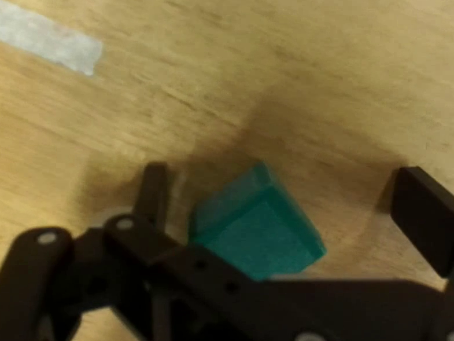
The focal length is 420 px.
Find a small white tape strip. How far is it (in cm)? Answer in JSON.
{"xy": [15, 25], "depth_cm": 14.0}
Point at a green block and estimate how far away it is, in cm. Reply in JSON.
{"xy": [251, 225], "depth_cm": 13.6}
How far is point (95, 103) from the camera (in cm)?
14.8
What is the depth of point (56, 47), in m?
0.14
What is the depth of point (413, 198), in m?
0.15
